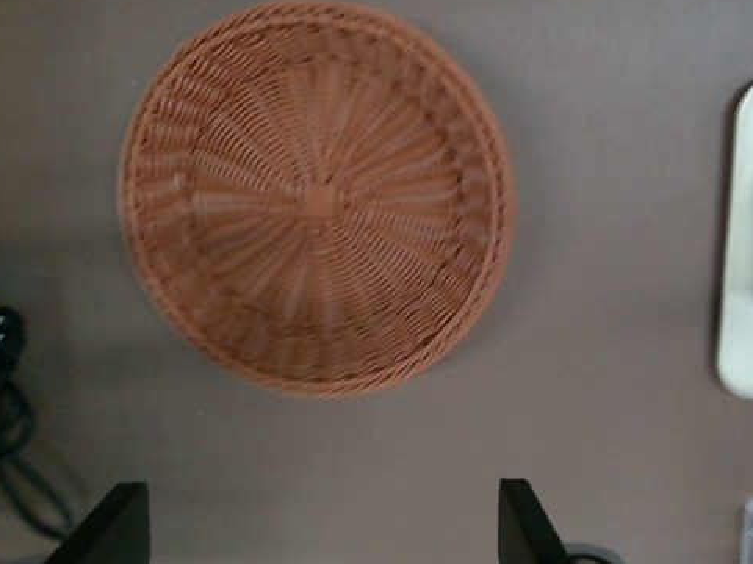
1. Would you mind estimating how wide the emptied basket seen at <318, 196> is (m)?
about 0.288 meters
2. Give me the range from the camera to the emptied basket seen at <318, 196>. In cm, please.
about 48.5 centimeters
